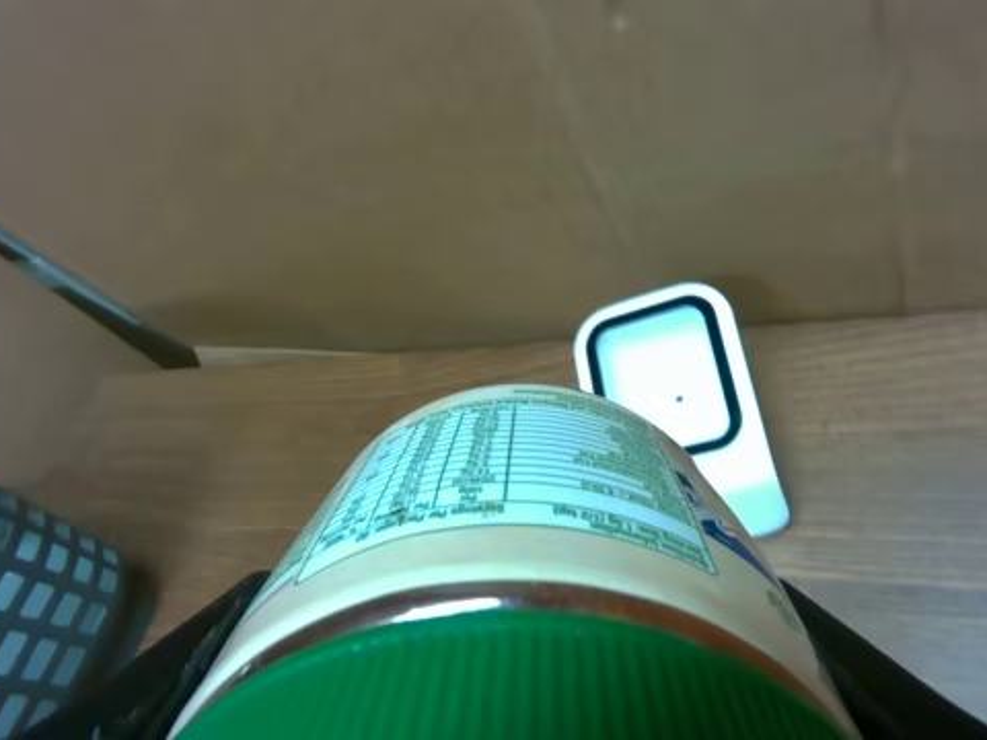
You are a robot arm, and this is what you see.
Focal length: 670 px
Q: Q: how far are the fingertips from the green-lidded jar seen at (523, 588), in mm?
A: 38mm
